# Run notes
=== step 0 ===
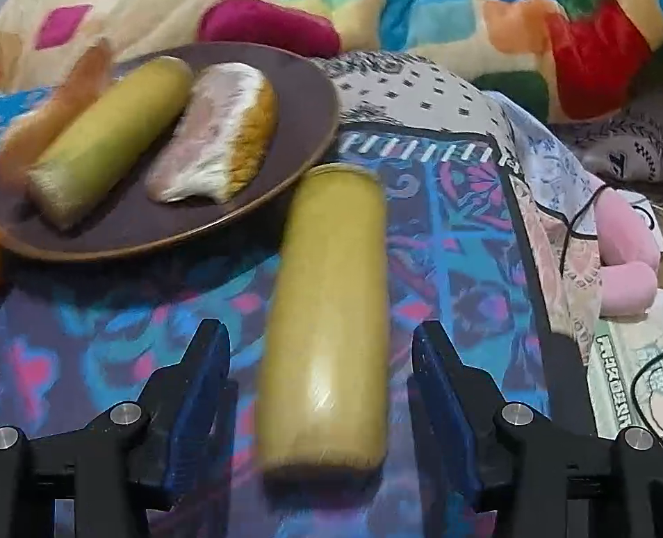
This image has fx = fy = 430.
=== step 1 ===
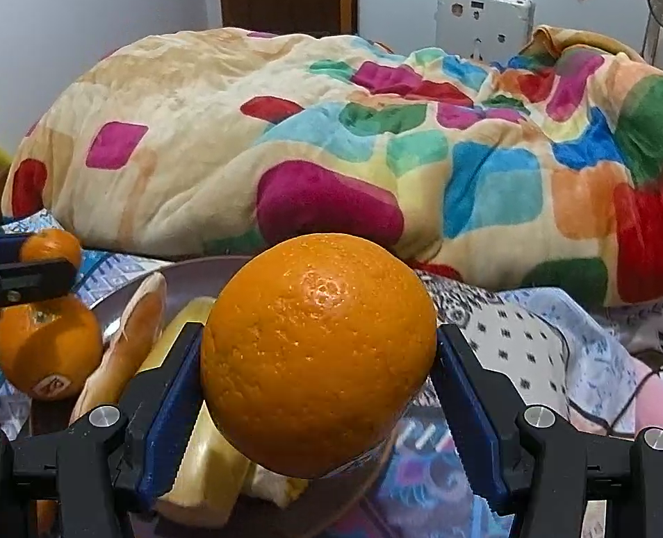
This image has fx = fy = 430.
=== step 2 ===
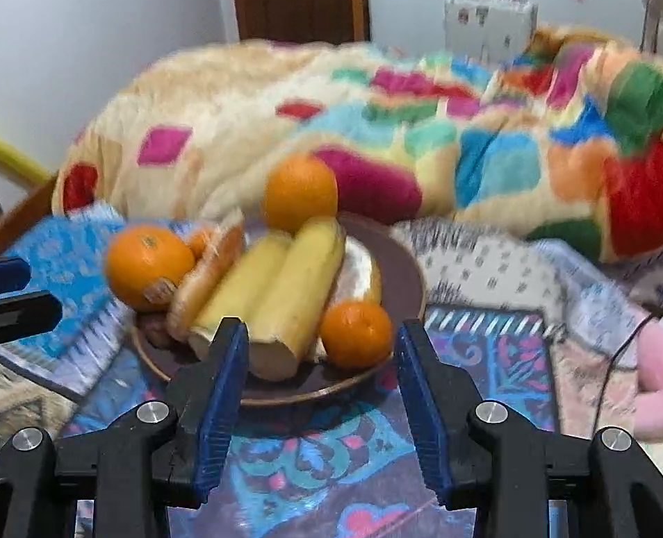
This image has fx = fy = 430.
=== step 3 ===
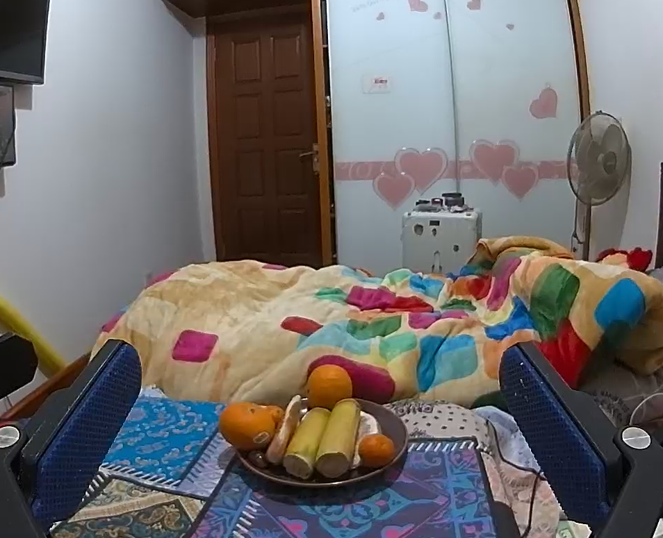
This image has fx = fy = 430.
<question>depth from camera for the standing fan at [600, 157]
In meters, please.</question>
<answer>Roughly 1.595 m.</answer>
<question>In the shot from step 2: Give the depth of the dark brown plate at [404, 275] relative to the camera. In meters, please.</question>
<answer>Close to 0.283 m.</answer>
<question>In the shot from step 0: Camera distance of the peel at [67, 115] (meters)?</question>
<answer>The peel at [67, 115] sits about 0.169 m away.</answer>
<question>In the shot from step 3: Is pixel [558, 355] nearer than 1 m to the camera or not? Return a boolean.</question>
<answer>True</answer>
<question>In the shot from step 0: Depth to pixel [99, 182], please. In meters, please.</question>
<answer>Looks like 0.162 m.</answer>
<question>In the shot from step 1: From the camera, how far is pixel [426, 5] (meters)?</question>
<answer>Looks like 1.619 m.</answer>
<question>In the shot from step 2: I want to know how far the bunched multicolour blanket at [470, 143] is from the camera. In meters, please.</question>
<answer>The bunched multicolour blanket at [470, 143] sits about 0.544 m away.</answer>
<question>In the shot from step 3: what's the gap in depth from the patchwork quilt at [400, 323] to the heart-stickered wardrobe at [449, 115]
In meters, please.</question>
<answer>That's about 1.205 m.</answer>
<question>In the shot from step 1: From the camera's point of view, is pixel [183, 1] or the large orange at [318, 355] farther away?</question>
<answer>The farther one is pixel [183, 1].</answer>
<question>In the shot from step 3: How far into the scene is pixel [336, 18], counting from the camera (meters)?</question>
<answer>About 2.095 m.</answer>
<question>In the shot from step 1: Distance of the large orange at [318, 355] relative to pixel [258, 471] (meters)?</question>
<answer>Close to 0.102 m.</answer>
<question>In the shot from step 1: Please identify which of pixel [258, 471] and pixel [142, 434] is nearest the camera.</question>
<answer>Should be pixel [142, 434].</answer>
